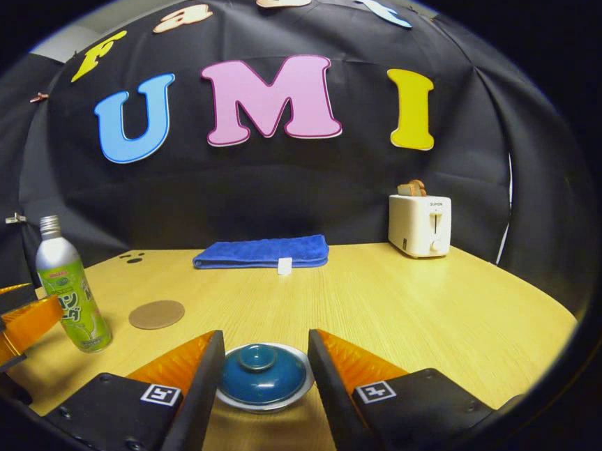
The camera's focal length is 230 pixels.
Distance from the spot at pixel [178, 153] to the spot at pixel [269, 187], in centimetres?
Roughly 31.4 centimetres.
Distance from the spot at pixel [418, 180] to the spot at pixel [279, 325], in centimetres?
Roughly 60.5 centimetres.
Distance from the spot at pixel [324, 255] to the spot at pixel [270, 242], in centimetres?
Roughly 20.7 centimetres.
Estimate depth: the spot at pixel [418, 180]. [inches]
Roughly 24.3 inches.
